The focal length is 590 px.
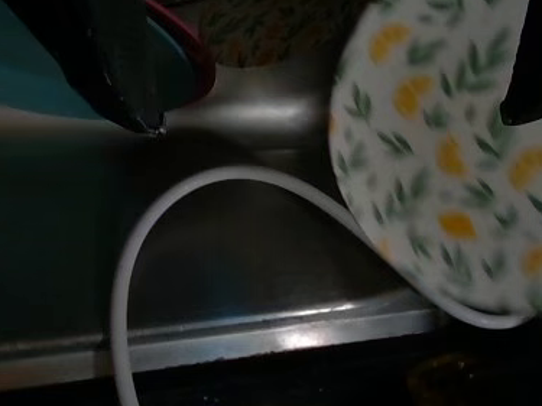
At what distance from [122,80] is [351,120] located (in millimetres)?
145

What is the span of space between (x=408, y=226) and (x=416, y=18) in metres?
0.084

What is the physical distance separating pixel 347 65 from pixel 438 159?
59 millimetres

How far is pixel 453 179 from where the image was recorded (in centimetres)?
24.4

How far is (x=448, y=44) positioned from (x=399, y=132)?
0.038 meters

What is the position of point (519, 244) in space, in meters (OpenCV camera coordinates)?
(0.107, 0.018, 0.250)

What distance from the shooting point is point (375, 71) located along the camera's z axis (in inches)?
8.58

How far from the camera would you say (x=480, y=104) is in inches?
9.00

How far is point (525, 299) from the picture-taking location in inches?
9.83

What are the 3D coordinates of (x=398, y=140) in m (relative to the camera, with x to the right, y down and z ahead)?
(0.051, -0.025, 0.233)

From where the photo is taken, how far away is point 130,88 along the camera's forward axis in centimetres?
9.3

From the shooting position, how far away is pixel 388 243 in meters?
0.240

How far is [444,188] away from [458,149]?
18mm

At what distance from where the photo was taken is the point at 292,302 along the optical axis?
0.298 metres

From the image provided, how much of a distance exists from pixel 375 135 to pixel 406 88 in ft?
0.071

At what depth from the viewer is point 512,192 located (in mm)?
243

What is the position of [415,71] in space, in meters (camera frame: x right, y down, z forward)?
(0.056, -0.051, 0.222)

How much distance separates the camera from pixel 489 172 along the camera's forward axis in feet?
0.792
